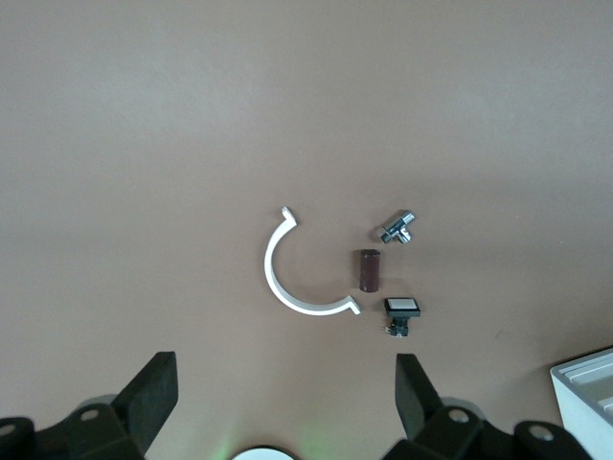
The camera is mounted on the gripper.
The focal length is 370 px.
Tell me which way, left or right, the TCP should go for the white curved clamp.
right

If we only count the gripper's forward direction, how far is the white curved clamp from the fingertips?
16.2 inches

